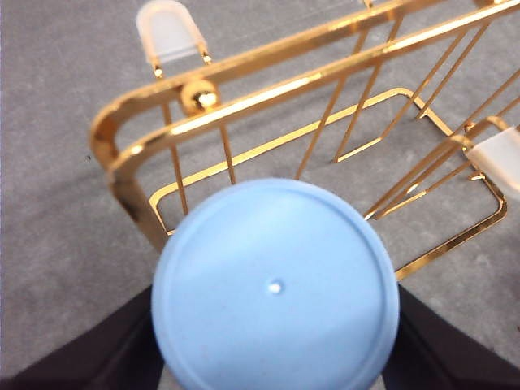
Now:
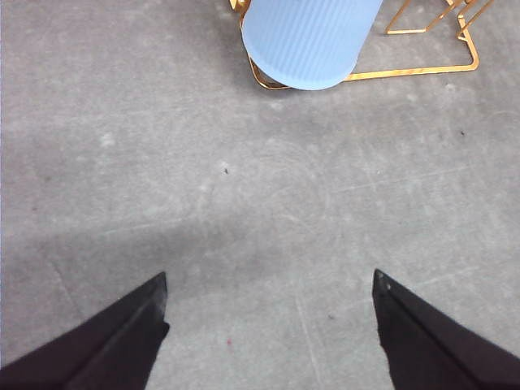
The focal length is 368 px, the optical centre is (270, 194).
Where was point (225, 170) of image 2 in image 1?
out of view
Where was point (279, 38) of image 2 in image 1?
out of view
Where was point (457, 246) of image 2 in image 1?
out of view
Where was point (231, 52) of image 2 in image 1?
hidden
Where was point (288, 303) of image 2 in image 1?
out of view
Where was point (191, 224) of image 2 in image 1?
out of view
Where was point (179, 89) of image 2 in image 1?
out of view
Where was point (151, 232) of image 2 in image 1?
out of view
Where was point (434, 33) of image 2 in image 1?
[437, 183]
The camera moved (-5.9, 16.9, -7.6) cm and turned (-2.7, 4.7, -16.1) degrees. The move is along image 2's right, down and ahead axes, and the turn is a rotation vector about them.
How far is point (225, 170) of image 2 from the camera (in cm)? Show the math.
Match in image 1: out of view, so can't triangulate
Depth by eye ~ 26.5 cm
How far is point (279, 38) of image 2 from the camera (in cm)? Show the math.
Match in image 1: out of view, so can't triangulate
Depth by eye ~ 23.3 cm
